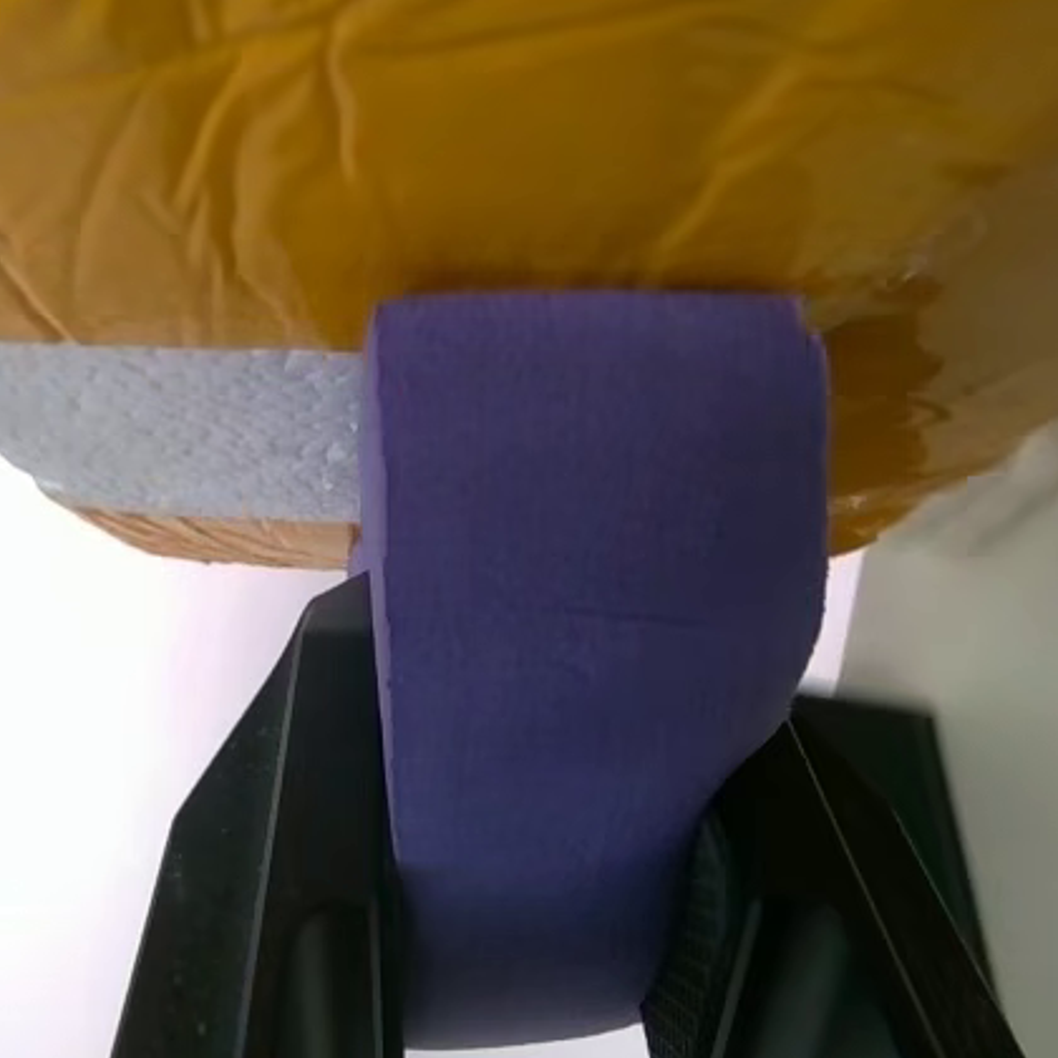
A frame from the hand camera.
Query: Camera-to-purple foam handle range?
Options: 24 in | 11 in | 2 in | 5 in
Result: 2 in
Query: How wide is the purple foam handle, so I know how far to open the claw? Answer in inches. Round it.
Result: 1 in.
